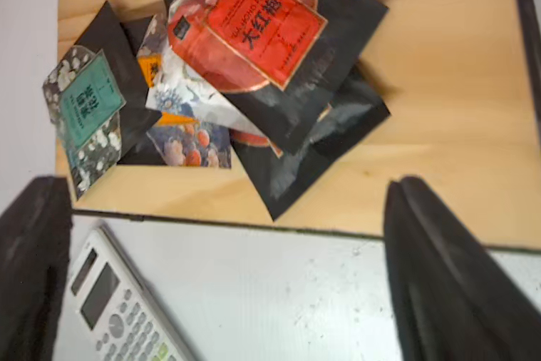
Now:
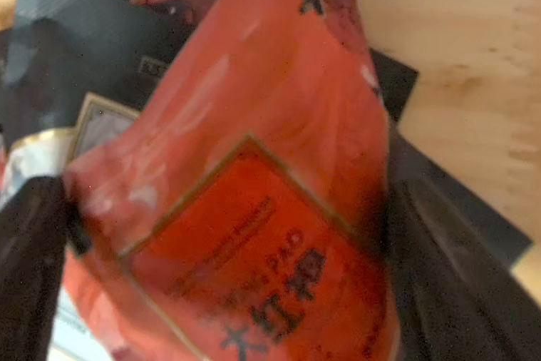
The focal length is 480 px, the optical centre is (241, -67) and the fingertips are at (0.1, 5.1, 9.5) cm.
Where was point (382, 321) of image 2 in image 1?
[308, 26]
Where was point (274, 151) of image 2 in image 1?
out of view
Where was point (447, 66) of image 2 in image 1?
out of view
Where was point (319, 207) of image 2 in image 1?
out of view
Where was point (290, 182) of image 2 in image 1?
out of view
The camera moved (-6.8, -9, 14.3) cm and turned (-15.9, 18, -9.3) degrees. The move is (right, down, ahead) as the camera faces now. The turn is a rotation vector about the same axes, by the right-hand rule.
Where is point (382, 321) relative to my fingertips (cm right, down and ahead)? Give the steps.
In image 1: (308, 26)
Lens distortion: small
With the camera's turn undone = (308, 26) rotated by (15.9, -18, 9.3) degrees = (151, -112)
Disparity in y = -112 − 321 = -433 px
Pixels from centre = -112 − (-67) = -45 px
Depth = (focal length × move down − pixels from centre × move ahead) / disparity = (480 × (-9) − (-45) × 14.3) / (-433) = (-4320 − (-643.5)) / (-433) = -3676.5 / (-433) = 8.5 cm
Right of the camera ≈ 2.5 cm
Down from the camera ≈ 6.4 cm
Offset = (right, down, depth) − fingertips = (2.5, 6.4, 8.5) − (0.1, 5.1, 9.5) = (2.4, 1.3, -1.0) cm
If I closed now, would that point be between the fingertips? maybe
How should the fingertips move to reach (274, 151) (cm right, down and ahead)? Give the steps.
In image 1: out of view, so can't triangulate
Depth by eye ≈ 7.6 cm
Right of the camera ≈ 0.5 cm
Down from the camera ≈ 3.2 cm
Offset = (right, down, depth) − fingertips = (0.5, 3.2, 7.6) − (0.1, 5.1, 9.5) = (0.4, -1.9, -1.9) cm
If I closed now, would that point be between the fingertips? no
